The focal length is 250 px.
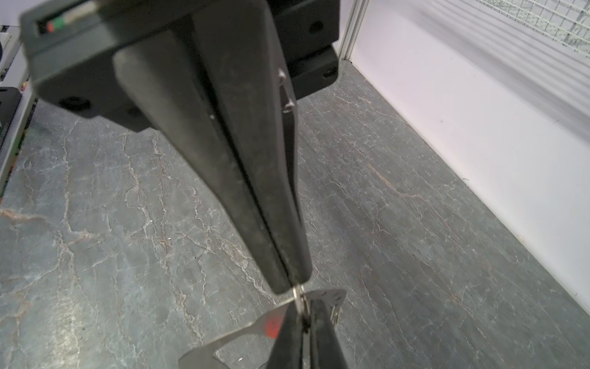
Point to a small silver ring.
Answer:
[297,296]

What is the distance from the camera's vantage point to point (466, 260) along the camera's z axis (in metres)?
0.377

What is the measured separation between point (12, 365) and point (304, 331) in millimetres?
288

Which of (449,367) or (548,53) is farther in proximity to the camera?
(548,53)

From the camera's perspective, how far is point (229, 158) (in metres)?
0.072

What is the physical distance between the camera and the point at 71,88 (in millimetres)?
76

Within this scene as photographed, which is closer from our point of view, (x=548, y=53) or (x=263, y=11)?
(x=263, y=11)

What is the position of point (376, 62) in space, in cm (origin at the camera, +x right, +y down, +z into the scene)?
(23.7, -33.4, 69.6)

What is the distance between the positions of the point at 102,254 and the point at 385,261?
1.130 feet

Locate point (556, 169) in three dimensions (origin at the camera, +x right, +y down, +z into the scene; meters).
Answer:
(0.435, -0.024, 0.393)

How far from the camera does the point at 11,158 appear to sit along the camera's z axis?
1.086 ft

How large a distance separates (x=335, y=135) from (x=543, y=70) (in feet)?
1.185

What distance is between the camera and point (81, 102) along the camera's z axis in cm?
8.1

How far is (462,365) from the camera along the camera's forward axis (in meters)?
0.285

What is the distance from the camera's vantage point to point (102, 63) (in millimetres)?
72

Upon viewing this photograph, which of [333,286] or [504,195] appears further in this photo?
[504,195]

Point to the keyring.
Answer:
(246, 335)

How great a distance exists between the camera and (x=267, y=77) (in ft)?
0.225

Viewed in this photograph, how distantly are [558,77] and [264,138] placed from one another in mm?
551
